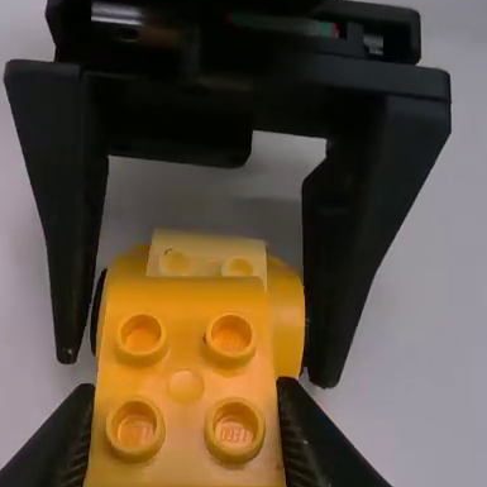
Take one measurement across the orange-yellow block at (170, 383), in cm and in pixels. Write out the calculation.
Real size ≈ 3.2 cm
Endpoints: (97, 377), (276, 392)
Apparent size = √((276 − 97)² + (392 − 377)²) = 180 px
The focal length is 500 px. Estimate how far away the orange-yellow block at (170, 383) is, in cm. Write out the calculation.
Distance = focal length × real size ÷ apparent size = 500 × 3.2 ÷ 180 = 8.9 cm
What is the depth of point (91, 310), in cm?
13.4
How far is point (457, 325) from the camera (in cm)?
17.0
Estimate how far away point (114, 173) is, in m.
0.208
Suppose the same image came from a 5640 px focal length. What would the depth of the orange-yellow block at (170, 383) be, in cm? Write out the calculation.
Distance = focal length × real size ÷ apparent size = 5640 × 3.2 ÷ 180 = 100.3 cm
